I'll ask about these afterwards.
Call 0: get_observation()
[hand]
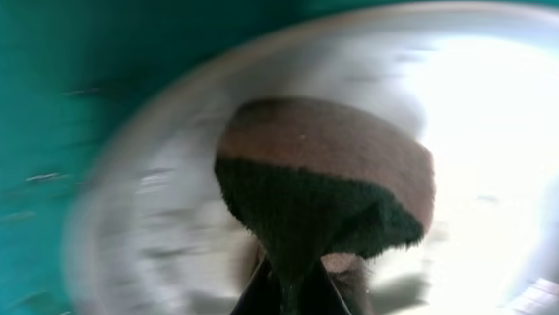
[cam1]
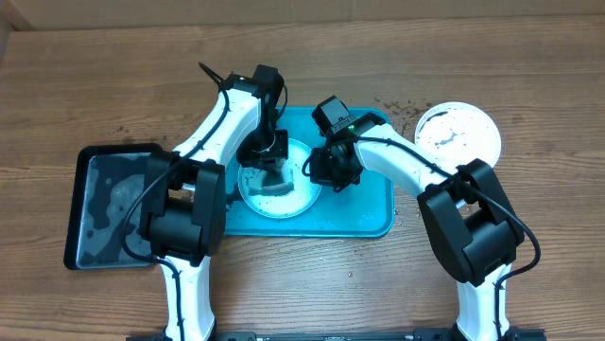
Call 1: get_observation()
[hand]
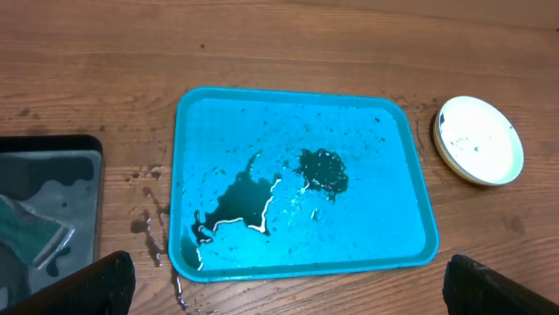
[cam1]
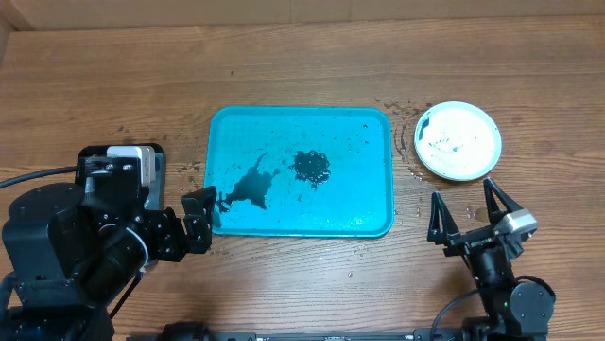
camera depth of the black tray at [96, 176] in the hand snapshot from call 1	44.8 centimeters
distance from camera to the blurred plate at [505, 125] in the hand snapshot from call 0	8.7 centimeters
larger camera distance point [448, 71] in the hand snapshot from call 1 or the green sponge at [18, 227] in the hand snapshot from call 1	Point [448, 71] in the hand snapshot from call 1
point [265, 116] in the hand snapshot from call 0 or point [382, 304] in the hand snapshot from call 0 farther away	Point [382, 304] in the hand snapshot from call 0
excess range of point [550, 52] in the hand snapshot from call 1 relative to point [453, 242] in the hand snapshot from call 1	28.8 centimeters
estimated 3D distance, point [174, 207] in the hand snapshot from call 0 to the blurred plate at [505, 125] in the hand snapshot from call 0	10.2 centimeters
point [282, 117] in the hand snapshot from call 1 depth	55.2 centimeters
